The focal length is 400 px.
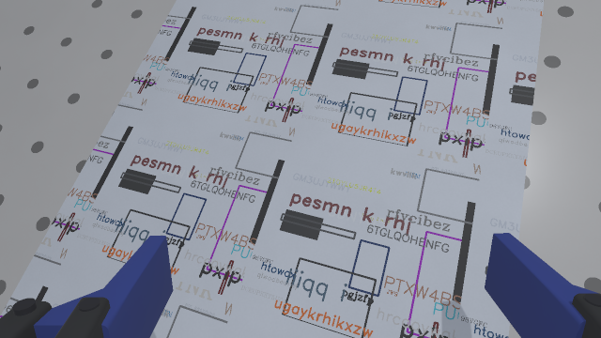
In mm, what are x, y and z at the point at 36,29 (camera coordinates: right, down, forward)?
(-174, -92, 262)

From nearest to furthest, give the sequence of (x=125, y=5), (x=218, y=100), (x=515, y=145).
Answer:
(x=515, y=145), (x=218, y=100), (x=125, y=5)

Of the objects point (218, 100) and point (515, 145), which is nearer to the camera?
point (515, 145)

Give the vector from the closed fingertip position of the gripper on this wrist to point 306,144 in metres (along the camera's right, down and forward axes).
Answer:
(-0.007, -0.044, 0.061)

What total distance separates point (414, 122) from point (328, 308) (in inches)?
3.74

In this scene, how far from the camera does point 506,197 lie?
0.170 m

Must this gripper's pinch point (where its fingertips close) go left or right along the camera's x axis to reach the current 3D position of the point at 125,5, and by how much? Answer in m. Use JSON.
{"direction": "left", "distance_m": 0.123}

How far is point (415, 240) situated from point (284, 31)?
13.7 cm

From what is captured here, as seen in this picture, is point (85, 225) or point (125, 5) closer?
point (85, 225)

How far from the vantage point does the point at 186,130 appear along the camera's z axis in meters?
0.210

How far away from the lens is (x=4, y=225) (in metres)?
0.202

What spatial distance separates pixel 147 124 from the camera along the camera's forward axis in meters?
0.215

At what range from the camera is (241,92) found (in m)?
0.215

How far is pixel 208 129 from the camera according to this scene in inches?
8.19

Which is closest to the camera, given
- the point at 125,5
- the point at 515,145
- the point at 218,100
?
the point at 515,145

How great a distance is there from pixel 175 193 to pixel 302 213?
0.064 metres

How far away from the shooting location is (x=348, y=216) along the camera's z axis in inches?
6.97

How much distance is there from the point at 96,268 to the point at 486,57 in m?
0.215

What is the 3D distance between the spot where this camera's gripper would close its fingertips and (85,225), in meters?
0.130

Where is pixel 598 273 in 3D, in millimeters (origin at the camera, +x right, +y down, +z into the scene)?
(114, 40, 153)

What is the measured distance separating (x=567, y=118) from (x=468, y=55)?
0.055 m

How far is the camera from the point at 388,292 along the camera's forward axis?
0.161m

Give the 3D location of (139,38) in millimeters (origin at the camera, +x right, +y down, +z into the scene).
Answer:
(-99, -80, 244)

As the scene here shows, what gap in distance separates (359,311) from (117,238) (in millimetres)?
117

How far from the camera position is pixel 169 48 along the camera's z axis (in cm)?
23.6
